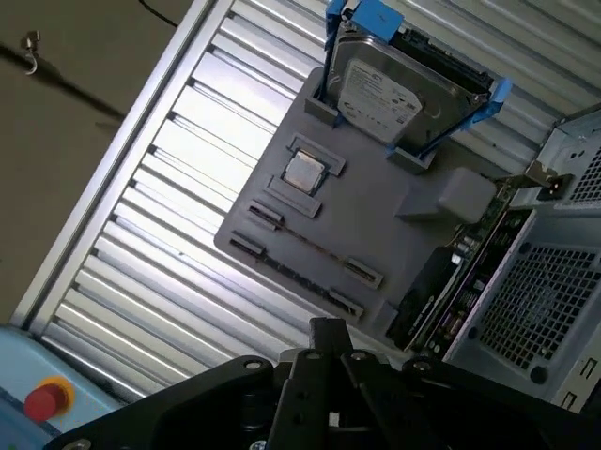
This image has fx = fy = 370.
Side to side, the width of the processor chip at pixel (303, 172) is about 3.5 cm.
